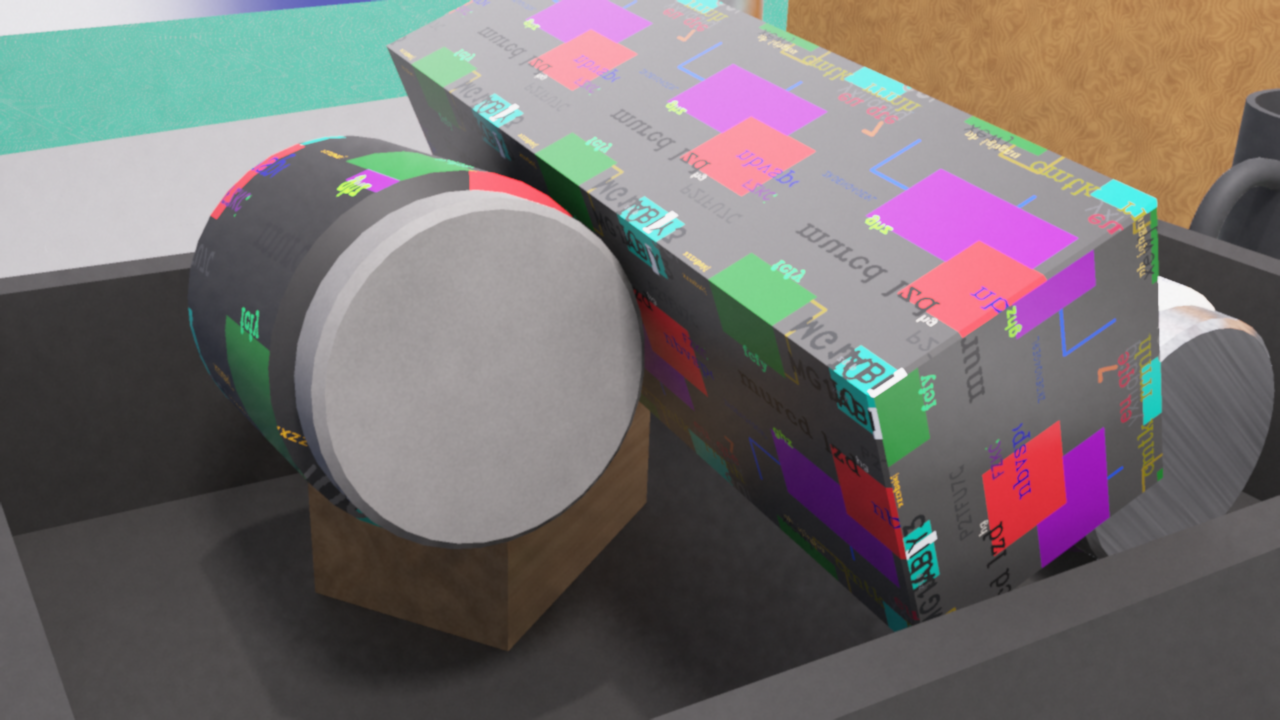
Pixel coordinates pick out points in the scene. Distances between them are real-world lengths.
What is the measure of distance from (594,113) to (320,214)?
0.07 m

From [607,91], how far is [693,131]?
0.108 feet

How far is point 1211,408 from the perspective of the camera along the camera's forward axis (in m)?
0.37

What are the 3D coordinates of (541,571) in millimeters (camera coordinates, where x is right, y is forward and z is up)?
(-26, 353, -55)

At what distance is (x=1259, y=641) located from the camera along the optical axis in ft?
0.89

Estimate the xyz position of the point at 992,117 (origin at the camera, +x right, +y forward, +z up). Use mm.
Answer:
(275, 1063, 189)

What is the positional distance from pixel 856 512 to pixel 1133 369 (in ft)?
0.19

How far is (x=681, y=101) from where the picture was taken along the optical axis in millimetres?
306

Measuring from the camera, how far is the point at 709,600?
0.37m

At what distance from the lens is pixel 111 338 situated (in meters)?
0.38

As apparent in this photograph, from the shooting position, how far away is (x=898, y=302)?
9.26 inches

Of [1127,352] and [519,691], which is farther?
[519,691]

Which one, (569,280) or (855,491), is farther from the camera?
(569,280)

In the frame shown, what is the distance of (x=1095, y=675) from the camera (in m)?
0.24

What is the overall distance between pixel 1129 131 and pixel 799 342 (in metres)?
0.83

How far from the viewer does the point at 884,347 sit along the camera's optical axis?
0.746 ft

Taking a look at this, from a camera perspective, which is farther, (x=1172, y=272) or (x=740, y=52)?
(x=1172, y=272)

